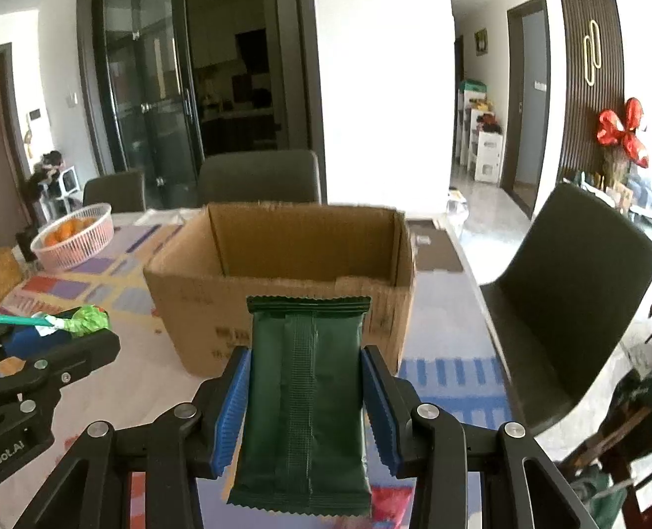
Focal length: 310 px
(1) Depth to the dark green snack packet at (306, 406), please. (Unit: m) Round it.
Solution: 0.10 m.
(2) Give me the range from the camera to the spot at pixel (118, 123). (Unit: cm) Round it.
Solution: 151 cm.
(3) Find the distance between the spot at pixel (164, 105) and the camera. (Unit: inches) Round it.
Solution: 57 in.
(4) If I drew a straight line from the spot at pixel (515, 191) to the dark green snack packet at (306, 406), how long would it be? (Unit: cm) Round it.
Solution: 363 cm.
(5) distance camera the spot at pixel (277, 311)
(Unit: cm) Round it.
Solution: 13 cm.
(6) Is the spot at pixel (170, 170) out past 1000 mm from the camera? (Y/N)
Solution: Y.
